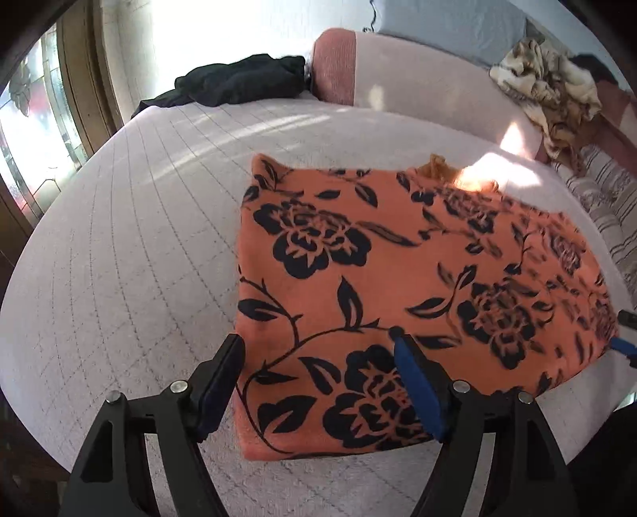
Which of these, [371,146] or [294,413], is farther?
[371,146]

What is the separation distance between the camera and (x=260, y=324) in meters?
0.13

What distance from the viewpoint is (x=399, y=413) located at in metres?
0.10

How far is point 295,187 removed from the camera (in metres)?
0.20

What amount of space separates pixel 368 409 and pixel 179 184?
0.961ft

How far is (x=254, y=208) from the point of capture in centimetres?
16.9

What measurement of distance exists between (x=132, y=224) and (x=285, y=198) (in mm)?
175

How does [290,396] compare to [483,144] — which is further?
[483,144]

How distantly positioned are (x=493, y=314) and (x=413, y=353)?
0.10m

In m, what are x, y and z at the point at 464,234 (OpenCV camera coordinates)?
(0.132, -0.035, 0.192)

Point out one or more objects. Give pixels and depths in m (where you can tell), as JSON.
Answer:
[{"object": "striped cushion", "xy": [609, 207]}, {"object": "pink bolster", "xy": [398, 72], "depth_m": 0.412}, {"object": "pale quilted bed cover", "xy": [139, 247], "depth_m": 0.187}, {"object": "window", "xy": [36, 119]}, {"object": "crumpled brown-and-cream cloth", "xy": [550, 84]}, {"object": "dark garment", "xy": [243, 82], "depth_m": 0.367}]

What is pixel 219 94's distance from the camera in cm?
37.8

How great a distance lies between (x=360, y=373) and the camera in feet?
0.39

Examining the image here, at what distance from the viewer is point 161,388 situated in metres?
0.12

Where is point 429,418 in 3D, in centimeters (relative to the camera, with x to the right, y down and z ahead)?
(3.9, 5.0, 6.7)

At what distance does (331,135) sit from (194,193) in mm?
223

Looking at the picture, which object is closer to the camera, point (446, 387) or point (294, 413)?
point (446, 387)

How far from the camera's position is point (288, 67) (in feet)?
1.33
